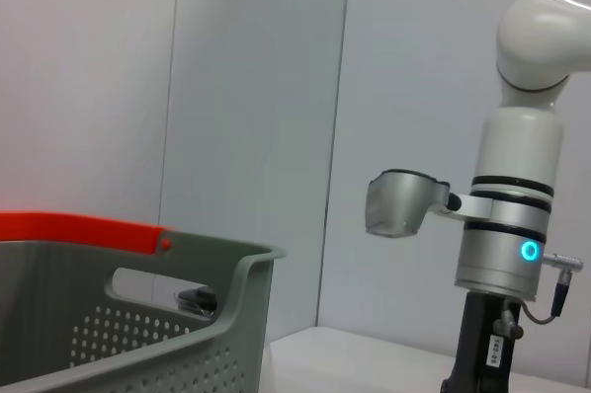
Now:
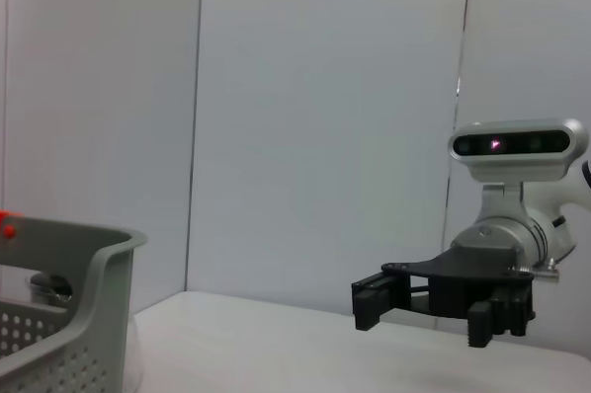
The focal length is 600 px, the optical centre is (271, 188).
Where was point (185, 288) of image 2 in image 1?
[316, 324]
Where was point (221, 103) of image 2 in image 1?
[359, 140]
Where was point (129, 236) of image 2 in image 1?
[270, 250]
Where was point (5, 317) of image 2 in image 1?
[157, 322]
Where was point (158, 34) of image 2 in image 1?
[301, 74]
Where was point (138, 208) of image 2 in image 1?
[276, 239]
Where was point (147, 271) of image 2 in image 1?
[282, 301]
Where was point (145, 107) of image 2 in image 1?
[286, 142]
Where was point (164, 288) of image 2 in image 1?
[297, 320]
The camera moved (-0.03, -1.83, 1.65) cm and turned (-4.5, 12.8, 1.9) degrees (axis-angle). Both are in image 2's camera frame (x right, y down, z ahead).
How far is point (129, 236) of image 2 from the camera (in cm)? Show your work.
Match in image 1: (270, 250)
Lens distortion: small
Corrected for the turn = (270, 250) rotated by (4.5, -12.8, -1.9) degrees = (135, 206)
Shift in y = 206 − 236 = -30 px
Pixels from centre = 206 − 188 = 18 px
Depth = (focal length × move down − pixels from centre × move ahead) ÷ shift = (600 × (-1.83) − 18 × 1.65) ÷ (-30) = (-1098 − 29.7) ÷ (-30) = -1127.7 ÷ (-30) = 37.6 cm
